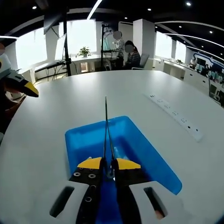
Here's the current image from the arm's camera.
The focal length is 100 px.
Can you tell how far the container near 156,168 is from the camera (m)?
0.119 m
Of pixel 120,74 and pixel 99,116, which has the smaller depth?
Pixel 99,116
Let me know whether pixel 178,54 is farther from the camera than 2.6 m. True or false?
True
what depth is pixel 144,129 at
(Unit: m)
0.233 m
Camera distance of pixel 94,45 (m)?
3.364 m
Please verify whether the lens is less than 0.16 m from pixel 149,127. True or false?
False
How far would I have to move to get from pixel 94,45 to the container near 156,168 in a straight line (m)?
4.384 m
